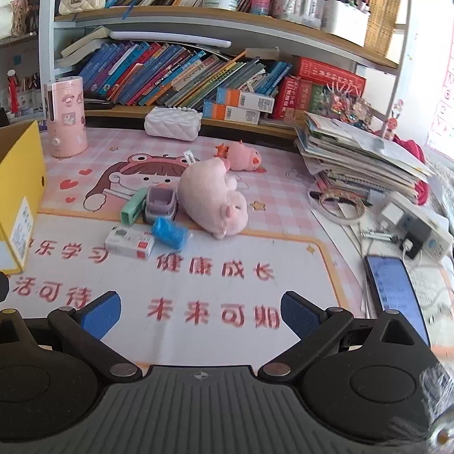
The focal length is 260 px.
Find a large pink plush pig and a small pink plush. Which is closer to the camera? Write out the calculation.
Large pink plush pig: at (212, 197), depth: about 31.5 cm
Small pink plush: at (242, 161), depth: about 47.3 cm
Comparison: 31.5 < 47.3
Closer: large pink plush pig
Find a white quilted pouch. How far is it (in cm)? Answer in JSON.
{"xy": [173, 123], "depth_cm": 54.2}
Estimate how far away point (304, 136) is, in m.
0.52
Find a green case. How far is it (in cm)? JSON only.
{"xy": [134, 206], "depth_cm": 33.5}
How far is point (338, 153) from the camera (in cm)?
43.3
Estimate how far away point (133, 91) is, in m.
0.64
